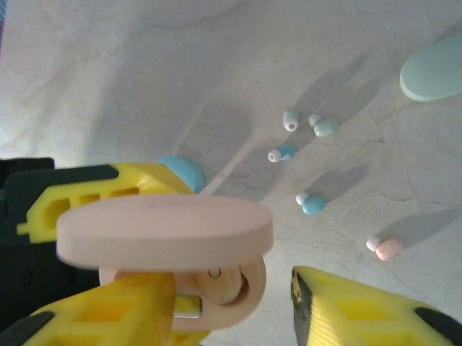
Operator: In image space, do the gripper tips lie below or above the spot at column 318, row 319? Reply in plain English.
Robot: The gripper tips appear above the spot at column 318, row 319 in the picture.
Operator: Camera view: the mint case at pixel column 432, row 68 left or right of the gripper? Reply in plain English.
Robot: Pretty sure it's right.
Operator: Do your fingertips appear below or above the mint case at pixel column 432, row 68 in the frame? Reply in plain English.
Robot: In the frame, the fingertips are below the mint case at pixel column 432, row 68.
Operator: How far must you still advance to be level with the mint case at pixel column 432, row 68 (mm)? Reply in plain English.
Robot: 157 millimeters in the pointing direction.
